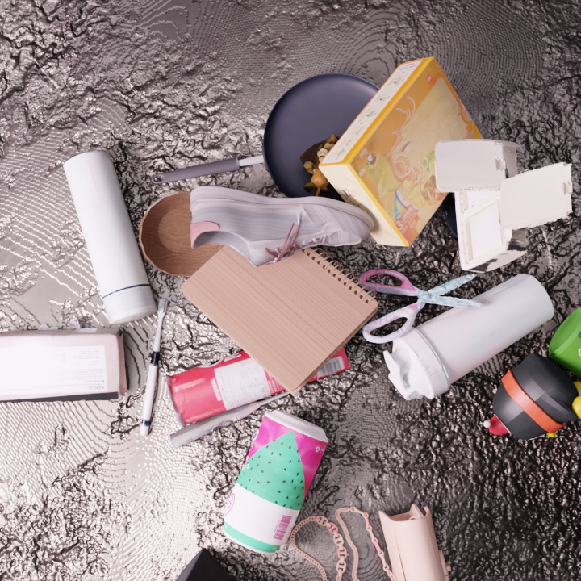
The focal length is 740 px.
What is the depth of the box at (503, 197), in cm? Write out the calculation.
Opposite edges: (436, 186), (572, 186)
True size across the view ~ 15.4 cm
Apparent size = 572 - 436 = 136 px
Distance = focal length * true size / apparent size = 740 * 15.4 / 136 = 83.8 cm
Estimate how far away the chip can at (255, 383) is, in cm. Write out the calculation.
Opposite edges: (173, 407), (344, 348)
True size across the view ~ 23.6 cm
Apparent size = sqrt((344 - 173)**2 + (407 - 348)**2) = 181 px
Distance = focal length * true size / apparent size = 740 * 23.6 / 181 = 96.5 cm
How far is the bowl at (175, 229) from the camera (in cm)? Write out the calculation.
Opposite edges: (154, 203), (195, 271)
True size across the view ~ 10.7 cm
Apparent size = sqrt((195 - 154)**2 + (271 - 203)**2) = 79 px
Distance = focal length * true size / apparent size = 740 * 10.7 / 79 = 100.2 cm
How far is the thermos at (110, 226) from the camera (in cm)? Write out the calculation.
Opposite edges: (83, 152), (134, 320)
True size across the view ~ 23.6 cm
Apparent size = sqrt((134 - 83)**2 + (320 - 152)**2) = 176 px
Distance = focal length * true size / apparent size = 740 * 23.6 / 176 = 99.2 cm
